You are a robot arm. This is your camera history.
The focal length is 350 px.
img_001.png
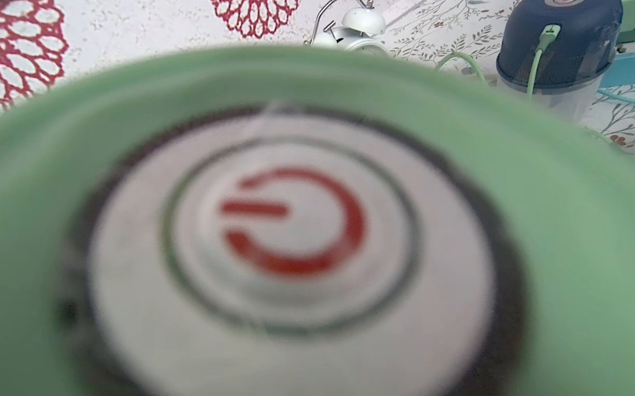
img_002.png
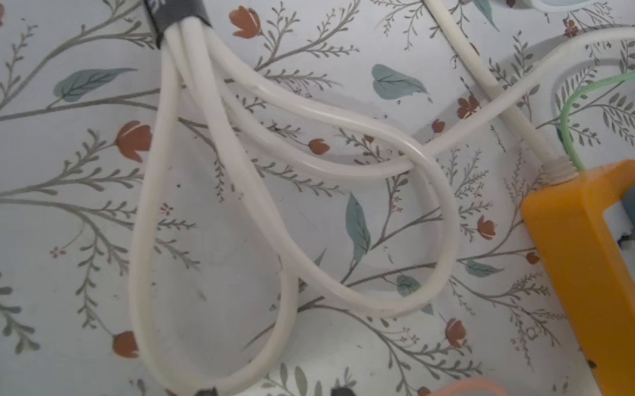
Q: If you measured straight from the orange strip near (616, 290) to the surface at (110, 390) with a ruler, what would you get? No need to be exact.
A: about 8 inches
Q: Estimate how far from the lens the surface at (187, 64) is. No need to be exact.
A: about 4 inches
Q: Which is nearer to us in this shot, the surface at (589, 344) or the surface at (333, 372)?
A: the surface at (333, 372)
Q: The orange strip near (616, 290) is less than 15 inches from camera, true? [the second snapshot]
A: yes
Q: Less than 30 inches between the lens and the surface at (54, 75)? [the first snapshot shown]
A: yes
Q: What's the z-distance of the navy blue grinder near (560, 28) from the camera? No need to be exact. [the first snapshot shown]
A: about 13 inches
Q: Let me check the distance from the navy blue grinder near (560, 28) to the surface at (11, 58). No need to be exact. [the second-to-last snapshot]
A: about 22 inches
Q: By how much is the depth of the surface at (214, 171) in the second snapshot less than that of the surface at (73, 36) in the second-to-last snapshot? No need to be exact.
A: 10 inches
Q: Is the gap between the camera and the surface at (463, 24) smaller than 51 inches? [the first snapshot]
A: yes
